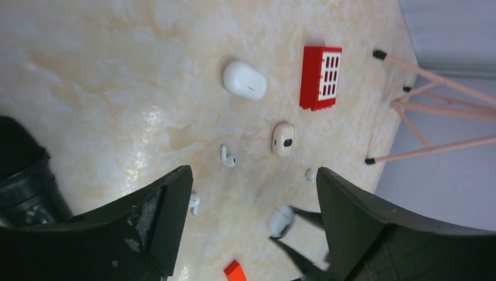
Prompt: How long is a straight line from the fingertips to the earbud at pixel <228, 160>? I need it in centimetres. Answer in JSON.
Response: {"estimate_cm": 18.8}

